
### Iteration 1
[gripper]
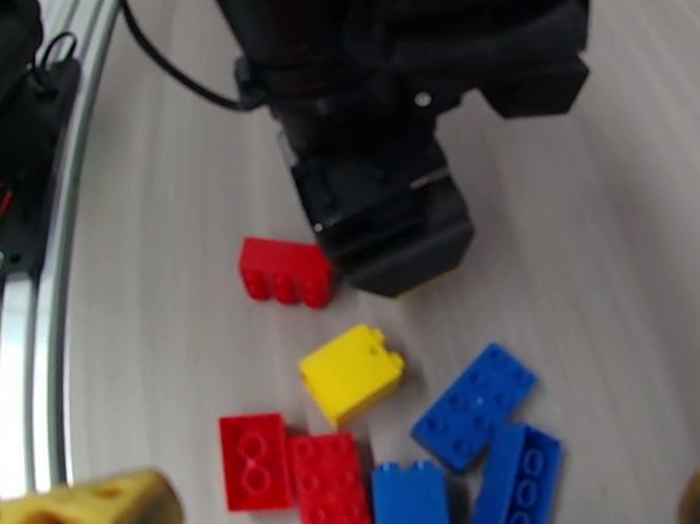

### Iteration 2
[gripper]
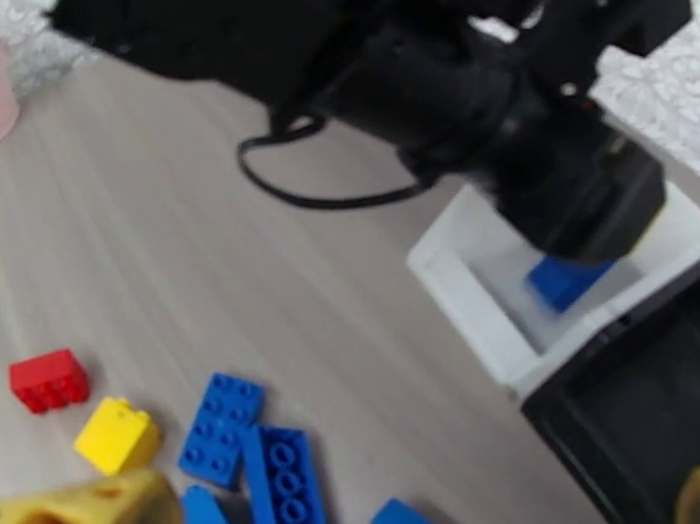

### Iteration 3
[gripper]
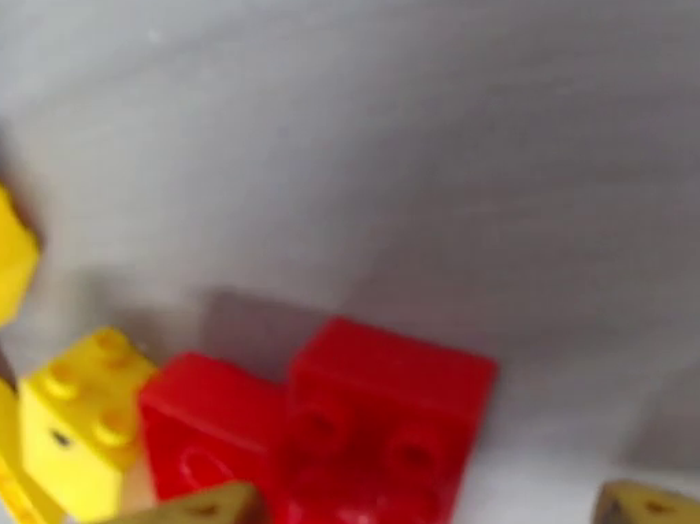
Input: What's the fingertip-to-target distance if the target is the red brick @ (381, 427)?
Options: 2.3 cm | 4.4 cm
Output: 2.3 cm
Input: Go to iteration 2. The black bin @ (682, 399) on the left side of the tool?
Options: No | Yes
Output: No
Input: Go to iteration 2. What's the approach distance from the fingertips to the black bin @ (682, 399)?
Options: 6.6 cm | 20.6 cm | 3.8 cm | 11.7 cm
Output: 20.6 cm
